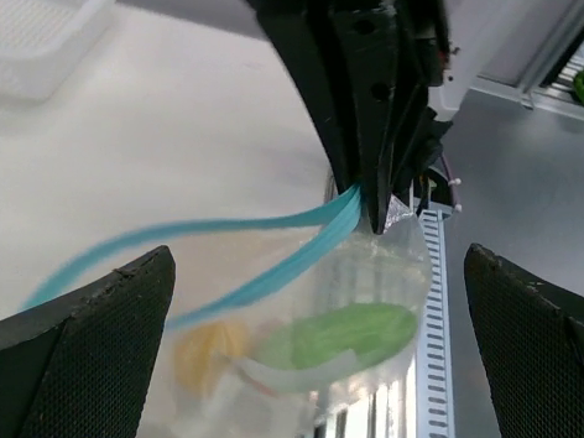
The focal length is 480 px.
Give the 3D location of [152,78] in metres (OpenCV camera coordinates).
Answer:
(-0.189, -0.192, 0.664)

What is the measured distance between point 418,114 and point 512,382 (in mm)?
149

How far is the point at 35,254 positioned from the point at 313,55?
415 mm

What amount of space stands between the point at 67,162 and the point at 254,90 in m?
0.267

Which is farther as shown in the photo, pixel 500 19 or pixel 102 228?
pixel 102 228

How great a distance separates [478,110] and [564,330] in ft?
2.446

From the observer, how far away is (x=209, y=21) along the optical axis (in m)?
0.790

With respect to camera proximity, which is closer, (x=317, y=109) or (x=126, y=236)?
(x=317, y=109)

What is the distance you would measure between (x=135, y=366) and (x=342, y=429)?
0.371 metres

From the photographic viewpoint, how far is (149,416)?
0.429 m

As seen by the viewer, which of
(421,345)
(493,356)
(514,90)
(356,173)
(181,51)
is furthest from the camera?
(514,90)

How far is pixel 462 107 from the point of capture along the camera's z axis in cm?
76.0

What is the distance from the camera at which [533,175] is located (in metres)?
0.697

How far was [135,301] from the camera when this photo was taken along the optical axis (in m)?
0.124

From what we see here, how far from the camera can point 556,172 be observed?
71.1cm

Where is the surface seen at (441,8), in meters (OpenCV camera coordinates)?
(0.064, -0.091, 0.200)

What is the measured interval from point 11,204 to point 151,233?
145 millimetres

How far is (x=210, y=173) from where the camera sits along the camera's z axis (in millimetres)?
590

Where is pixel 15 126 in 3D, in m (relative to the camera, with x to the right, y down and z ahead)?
(-0.321, -0.108, 0.575)

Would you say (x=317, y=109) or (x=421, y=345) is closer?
(x=317, y=109)

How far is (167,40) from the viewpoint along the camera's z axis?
71.7cm

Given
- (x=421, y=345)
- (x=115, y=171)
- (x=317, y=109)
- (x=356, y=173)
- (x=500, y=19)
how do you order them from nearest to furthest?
(x=317, y=109), (x=356, y=173), (x=500, y=19), (x=421, y=345), (x=115, y=171)

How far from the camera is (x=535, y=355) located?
0.331 feet
